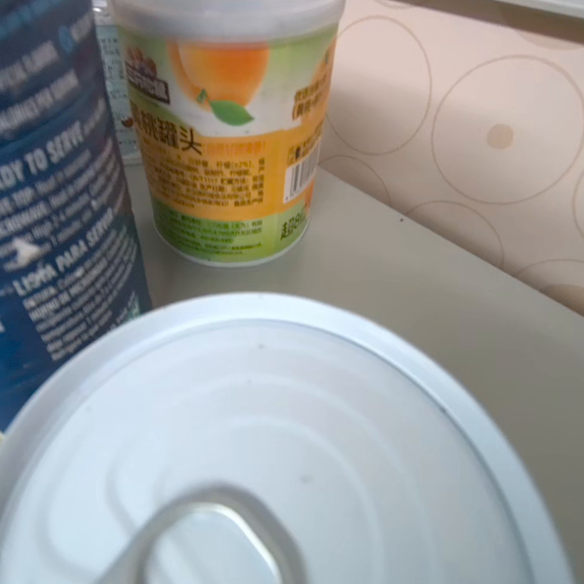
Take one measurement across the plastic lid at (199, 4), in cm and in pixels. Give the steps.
Actual size: about 6.6 cm
Opposite edges: (111, 4), (343, 4)
Size in pixels = 343 - 111 = 232 px
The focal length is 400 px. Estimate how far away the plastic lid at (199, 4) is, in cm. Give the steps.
Distance = focal length * actual size / size in pixels = 400 * 6.6 / 232 = 11.4 cm
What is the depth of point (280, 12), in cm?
10.7
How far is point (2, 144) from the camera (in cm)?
6.3
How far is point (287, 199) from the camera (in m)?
0.151
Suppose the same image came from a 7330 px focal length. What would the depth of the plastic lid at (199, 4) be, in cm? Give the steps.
Distance = focal length * actual size / size in pixels = 7330 * 6.6 / 232 = 208.5 cm
